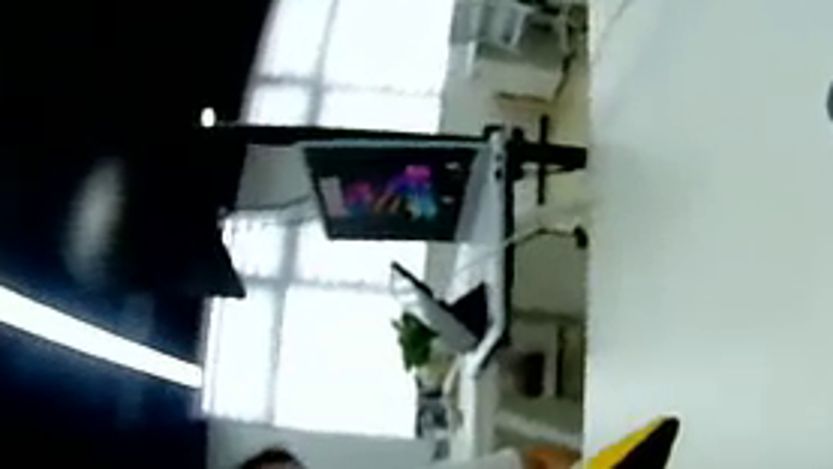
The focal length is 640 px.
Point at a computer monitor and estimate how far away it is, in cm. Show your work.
Pixel: (380, 187)
Endpoints: (313, 187), (466, 191)
Span in pixels = √((466 - 313)² + (191 - 187)²) = 153 px
Physical span ≈ 22.4 cm
Depth = focal length · physical span / span in pixels = 640 · 22.4 / 153 = 93.7 cm
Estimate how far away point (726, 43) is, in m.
0.406
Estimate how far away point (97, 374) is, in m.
3.038
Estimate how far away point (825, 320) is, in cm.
28.0
